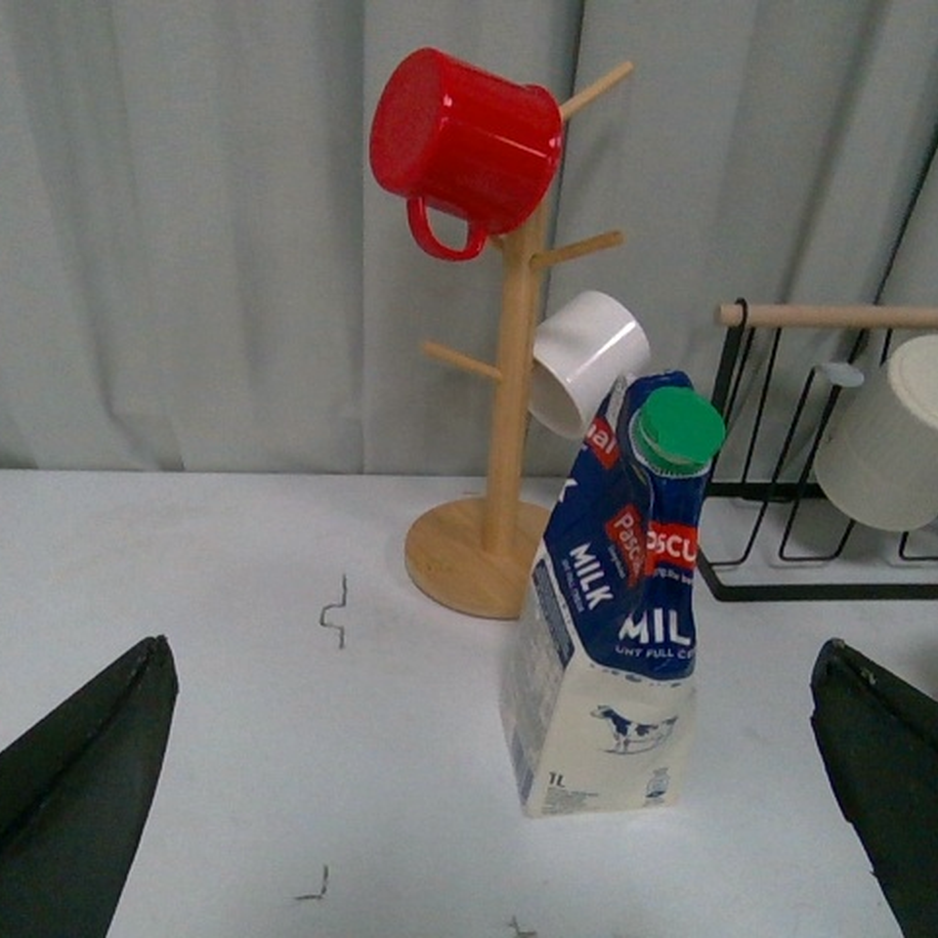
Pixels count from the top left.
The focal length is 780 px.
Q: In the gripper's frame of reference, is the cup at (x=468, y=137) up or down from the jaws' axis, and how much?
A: Up by 2.8 centimetres
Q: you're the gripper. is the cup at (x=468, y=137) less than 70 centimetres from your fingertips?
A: Yep
